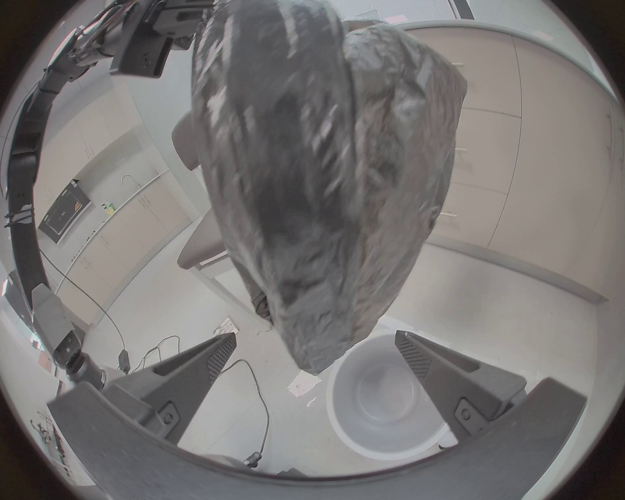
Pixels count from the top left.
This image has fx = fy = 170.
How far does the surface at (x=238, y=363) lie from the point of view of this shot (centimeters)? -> Its depth is about 55.2 cm.
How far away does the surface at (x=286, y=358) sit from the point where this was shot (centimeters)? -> I'd say 53.0 cm.
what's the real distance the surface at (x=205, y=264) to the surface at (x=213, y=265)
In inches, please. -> Somewhere around 0.8 in.
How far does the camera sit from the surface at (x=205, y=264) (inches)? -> I'd estimate 14.1 in.
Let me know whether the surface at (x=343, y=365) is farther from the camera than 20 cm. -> Yes
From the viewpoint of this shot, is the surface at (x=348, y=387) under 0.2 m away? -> No
